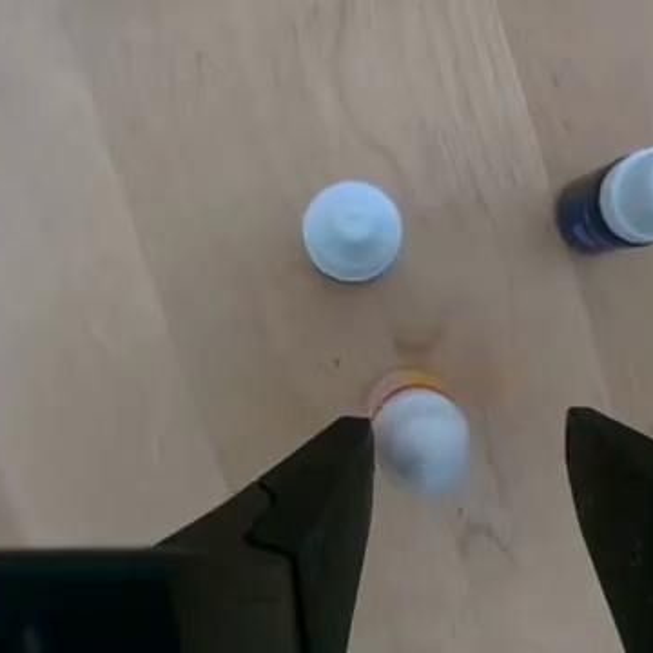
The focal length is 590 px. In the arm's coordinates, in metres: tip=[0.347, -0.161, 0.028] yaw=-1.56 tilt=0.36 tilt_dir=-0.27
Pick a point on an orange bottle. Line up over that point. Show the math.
Orange bottle: pixel (419, 432)
Spot straight below the gripper: (470, 429)
Gap right in the picture ~ -0.011 m
Gap up in the picture ~ 0.002 m
Picture right, in the arm's axes = (cos(yaw), sin(yaw)) = (cos(-1.56), sin(-1.56)) = (0.011, -1.000)
Picture up, in the arm's axes = (-sin(yaw), cos(yaw)) = (1.000, 0.011)
Move = gap right * picture right + gap up * picture up = -0.011 * (0.011, -1.000) + 0.002 * (1.000, 0.011) = (0.002, 0.011) m
Goal = tip + move = (0.347, -0.161) + (0.002, 0.011) = (0.349, -0.150) m
Length of the move = sqrt(0.002**2 + 0.011**2) = 0.011 m
Already lined up (within 0.02 m)? 0.011 < 0.02, so yes
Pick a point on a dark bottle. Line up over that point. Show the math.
Dark bottle: pixel (641, 196)
Spot straight below the gripper: (470, 429)
Gap right in the picture ~ 0.028 m
Gap up in the picture ~ 0.043 m
Picture right, in the arm's axes = (cos(yaw), sin(yaw)) = (cos(-1.56), sin(-1.56)) = (0.011, -1.000)
Picture up, in the arm's axes = (-sin(yaw), cos(yaw)) = (1.000, 0.011)
Move = gap right * picture right + gap up * picture up = 0.028 * (0.011, -1.000) + 0.043 * (1.000, 0.011) = (0.043, -0.028) m
Goal = tip + move = (0.347, -0.161) + (0.043, -0.028) = (0.390, -0.189) m
Length of the move = sqrt(0.043**2 + (-0.028)**2) = 0.051 m
Already lined up (within 0.02 m)? 0.051 >= 0.02, so no
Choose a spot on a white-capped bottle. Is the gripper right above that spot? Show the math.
White-capped bottle: pixel (352, 231)
Spot straight below the gripper: (470, 429)
Gap right in the picture ~ -0.022 m
Gap up in the picture ~ 0.034 m
Picture right, in the arm's axes = (cos(yaw), sin(yaw)) = (cos(-1.56), sin(-1.56)) = (0.011, -1.000)
Picture up, in the arm's axes = (-sin(yaw), cos(yaw)) = (1.000, 0.011)
Move = gap right * picture right + gap up * picture up = -0.022 * (0.011, -1.000) + 0.034 * (1.000, 0.011) = (0.034, 0.022) m
Goal = tip + move = (0.347, -0.161) + (0.034, 0.022) = (0.381, -0.139) m
Length of the move = sqrt(0.034**2 + 0.022**2) = 0.040 m
Lined up (within 0.02 m)? 0.040 >= 0.02, so no
